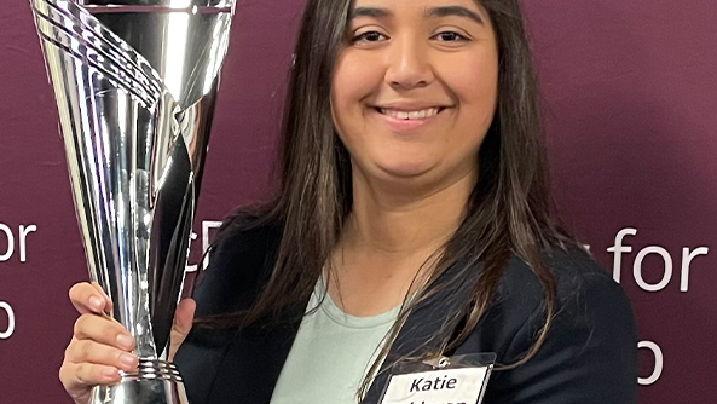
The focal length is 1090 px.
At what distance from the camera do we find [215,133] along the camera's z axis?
57.1 inches

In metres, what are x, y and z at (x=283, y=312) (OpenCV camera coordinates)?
(-0.08, 0.11, 1.11)

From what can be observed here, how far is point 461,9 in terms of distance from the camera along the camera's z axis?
3.30 ft

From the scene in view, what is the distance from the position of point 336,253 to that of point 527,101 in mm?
261

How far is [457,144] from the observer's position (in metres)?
1.03

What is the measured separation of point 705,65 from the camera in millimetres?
1261

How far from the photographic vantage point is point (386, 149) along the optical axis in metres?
1.02

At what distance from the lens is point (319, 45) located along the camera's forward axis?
1.05 metres

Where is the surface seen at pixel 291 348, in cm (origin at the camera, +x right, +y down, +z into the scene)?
(-7, 15, 108)

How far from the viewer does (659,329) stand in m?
1.31

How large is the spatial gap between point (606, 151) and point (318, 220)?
379 millimetres

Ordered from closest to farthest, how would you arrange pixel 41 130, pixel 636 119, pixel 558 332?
1. pixel 558 332
2. pixel 636 119
3. pixel 41 130

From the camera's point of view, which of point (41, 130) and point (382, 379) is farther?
point (41, 130)

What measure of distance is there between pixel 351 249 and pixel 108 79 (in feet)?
1.04

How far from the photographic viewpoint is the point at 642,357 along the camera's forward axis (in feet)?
4.35

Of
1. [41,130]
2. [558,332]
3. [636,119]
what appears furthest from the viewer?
[41,130]

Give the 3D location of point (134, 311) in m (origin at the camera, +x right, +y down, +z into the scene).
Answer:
(-0.21, 0.10, 1.01)

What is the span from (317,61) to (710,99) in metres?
0.49

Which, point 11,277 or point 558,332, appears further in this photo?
point 11,277

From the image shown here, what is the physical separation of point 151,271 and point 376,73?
280 millimetres

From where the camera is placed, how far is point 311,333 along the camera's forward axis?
1084 mm

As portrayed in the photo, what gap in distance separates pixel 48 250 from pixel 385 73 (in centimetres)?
74

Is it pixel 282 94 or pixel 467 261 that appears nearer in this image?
pixel 467 261
